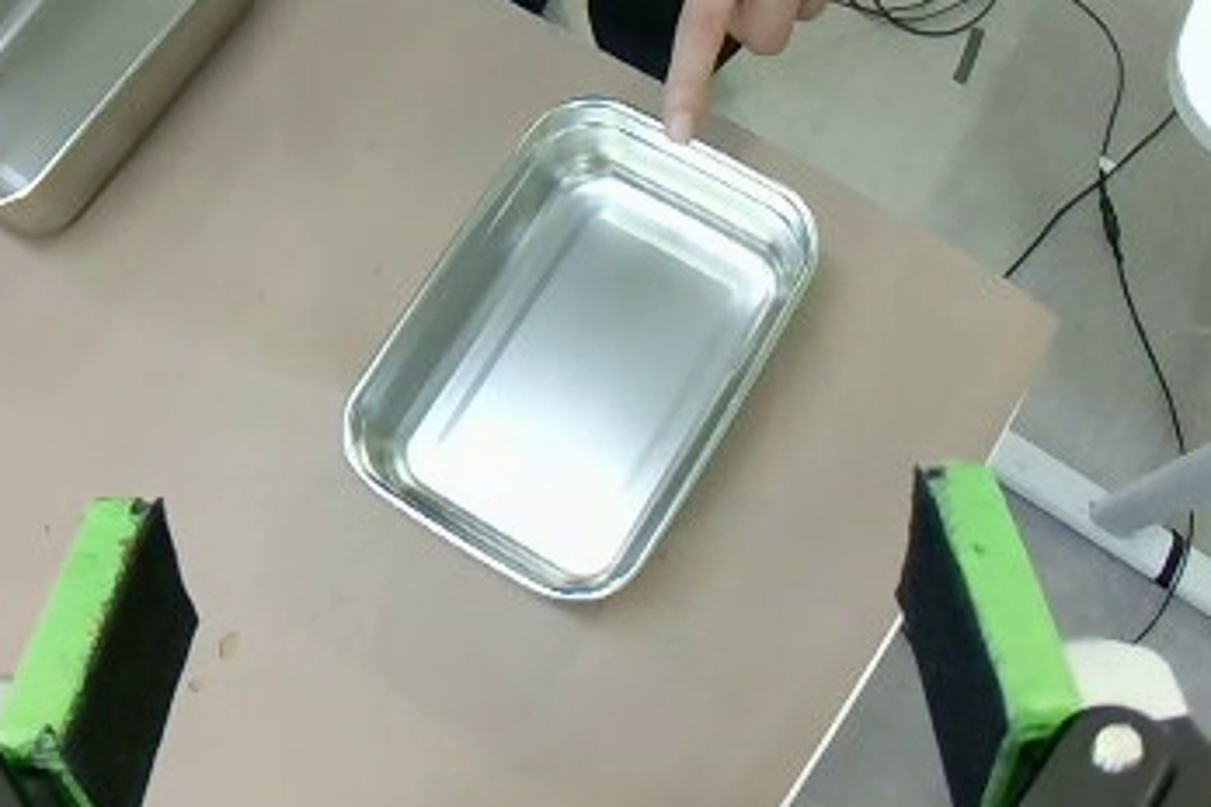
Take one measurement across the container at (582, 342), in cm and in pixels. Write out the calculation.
Physical size ≈ 18.9 cm
Edge pixels: (458, 544), (706, 148)
Size in pixels = √((706 − 458)² + (544 − 148)²) = 467 px
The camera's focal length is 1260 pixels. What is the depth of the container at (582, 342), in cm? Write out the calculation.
Distance from the camera = focal length × physical size ÷ size in pixels = 1260 × 18.9 ÷ 467 = 51.0 cm
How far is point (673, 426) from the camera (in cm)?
51.2
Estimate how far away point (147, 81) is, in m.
0.552
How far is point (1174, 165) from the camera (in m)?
1.499
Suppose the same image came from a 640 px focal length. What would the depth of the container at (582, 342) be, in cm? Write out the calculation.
Distance from the camera = focal length × physical size ÷ size in pixels = 640 × 18.9 ÷ 467 = 25.9 cm
